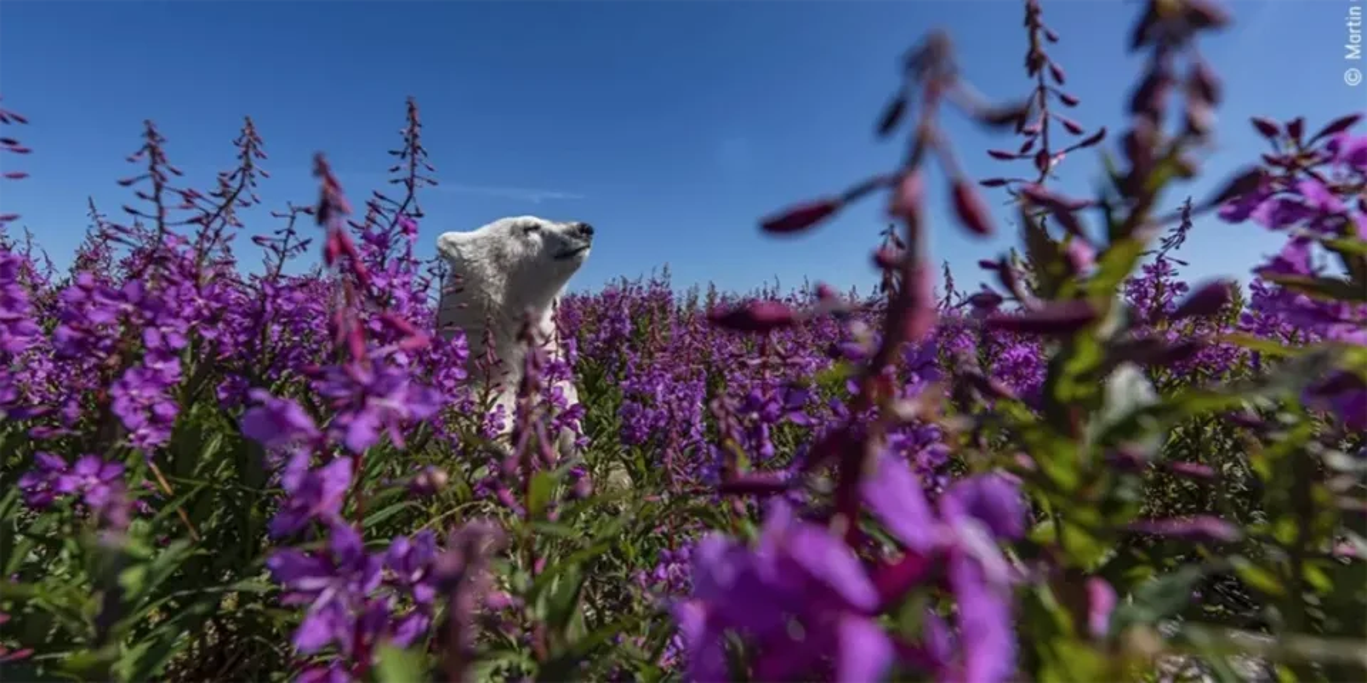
Seen from the camera, which is farther off, point (x=135, y=419) or the white polar bear seen at (x=509, y=293)?

The white polar bear seen at (x=509, y=293)

From where the camera stands, is point (x=9, y=316) or point (x=201, y=491) closer?

Point (x=9, y=316)

Find the depth of point (x=773, y=389). Don't use digits.

Eighty-nine centimetres

What distance is there between the white polar bear seen at (x=509, y=293) and point (x=201, y=491)? Don't use digits.

One hundred thirty-two centimetres

Roughly how far is point (x=135, y=419) from point (x=773, y=389) in the actual scene? Don't use digits.

Sixty-nine centimetres

